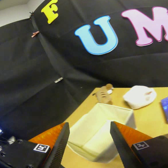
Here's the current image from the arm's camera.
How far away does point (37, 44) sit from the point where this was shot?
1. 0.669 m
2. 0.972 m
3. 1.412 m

2

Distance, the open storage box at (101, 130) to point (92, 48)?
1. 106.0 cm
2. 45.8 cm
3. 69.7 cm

3

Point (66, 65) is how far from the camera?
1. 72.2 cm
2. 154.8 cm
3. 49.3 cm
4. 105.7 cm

4

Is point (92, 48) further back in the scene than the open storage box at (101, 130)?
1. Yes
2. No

1

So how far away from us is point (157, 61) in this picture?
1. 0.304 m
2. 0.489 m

2

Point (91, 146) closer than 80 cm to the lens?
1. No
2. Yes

2

